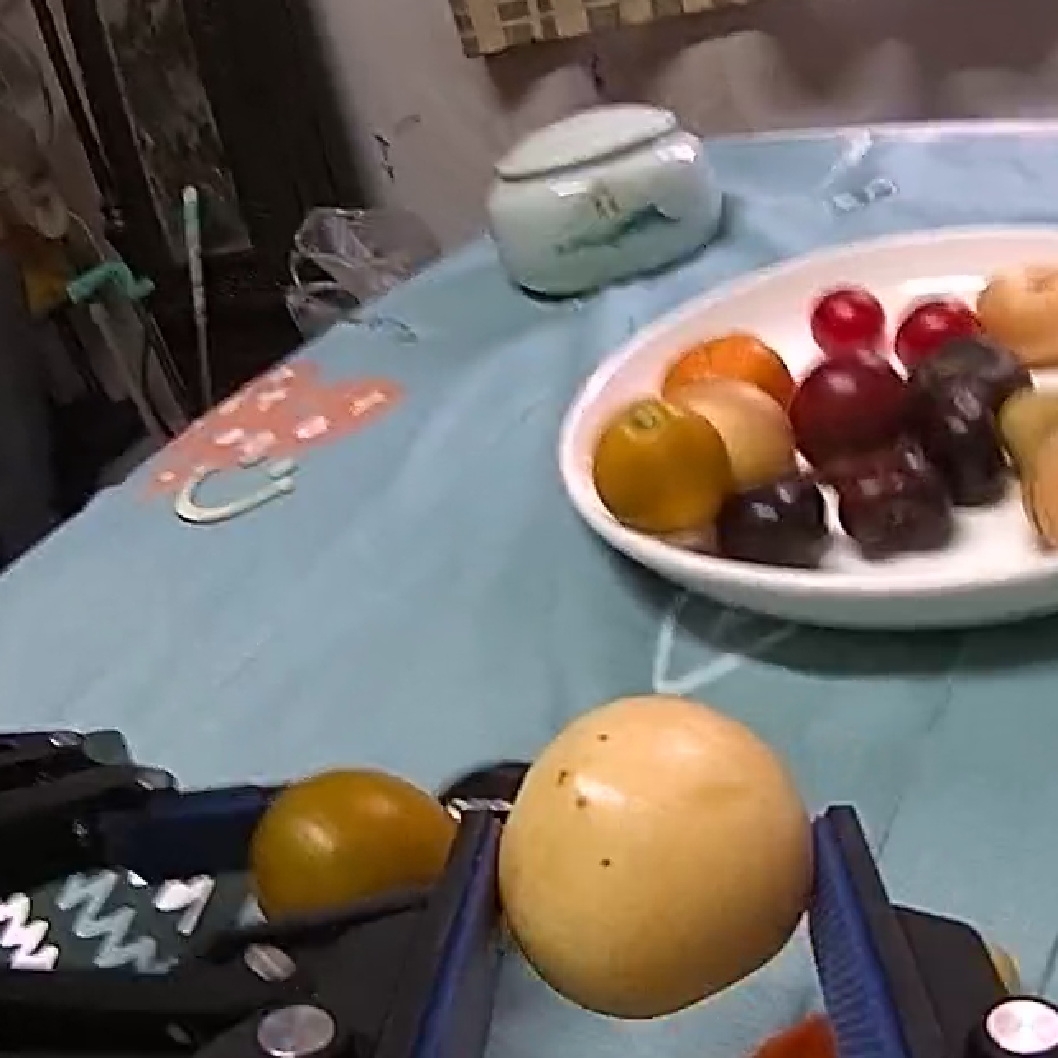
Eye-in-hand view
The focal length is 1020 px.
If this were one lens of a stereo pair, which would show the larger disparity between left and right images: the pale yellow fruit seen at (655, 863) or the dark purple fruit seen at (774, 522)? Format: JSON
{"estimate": "the pale yellow fruit"}

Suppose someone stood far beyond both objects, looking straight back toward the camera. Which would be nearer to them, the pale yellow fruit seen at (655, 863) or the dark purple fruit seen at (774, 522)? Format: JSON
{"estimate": "the dark purple fruit"}

